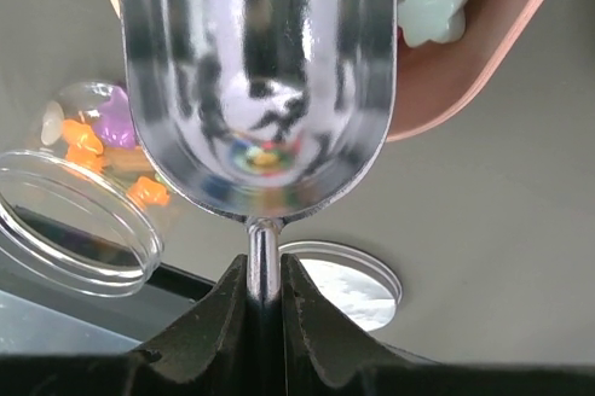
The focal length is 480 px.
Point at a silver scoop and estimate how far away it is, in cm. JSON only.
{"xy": [260, 5], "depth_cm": 9.3}
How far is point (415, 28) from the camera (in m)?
0.132
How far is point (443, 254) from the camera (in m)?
0.243
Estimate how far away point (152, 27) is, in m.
0.096
